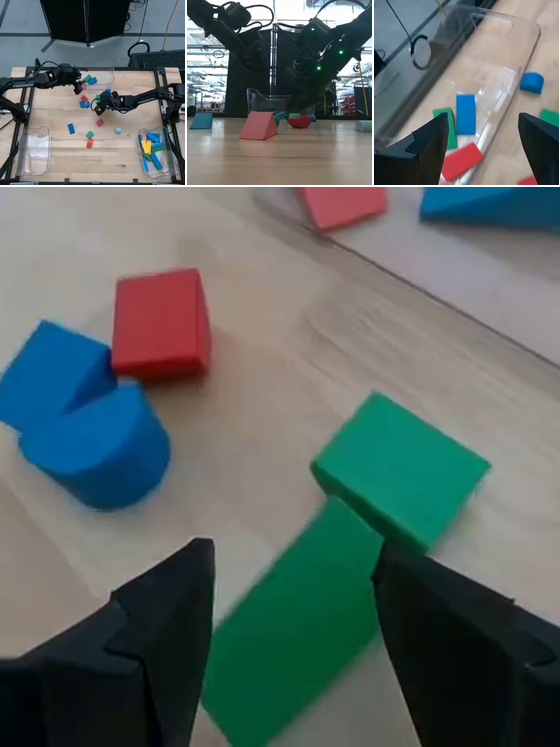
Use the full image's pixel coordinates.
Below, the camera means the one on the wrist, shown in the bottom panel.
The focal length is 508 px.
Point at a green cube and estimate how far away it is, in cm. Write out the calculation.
Pixel: (399, 473)
Edges: (340, 431), (458, 514)
Apparent size = sqrt((458 - 340)^2 + (514 - 431)^2) = 144 px
Physical size ≈ 3.8 cm
Depth = focal length * physical size / apparent size = 508 * 3.8 / 144 = 13.4 cm
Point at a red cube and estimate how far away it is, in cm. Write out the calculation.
Pixel: (160, 326)
Edges: (160, 271), (160, 380)
Apparent size = 380 - 271 = 109 px
Physical size ≈ 3.8 cm
Depth = focal length * physical size / apparent size = 508 * 3.8 / 109 = 17.7 cm
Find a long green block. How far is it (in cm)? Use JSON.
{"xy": [296, 607], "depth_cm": 12.8}
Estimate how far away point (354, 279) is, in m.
0.19
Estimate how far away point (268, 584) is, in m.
0.13
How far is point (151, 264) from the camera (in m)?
0.21
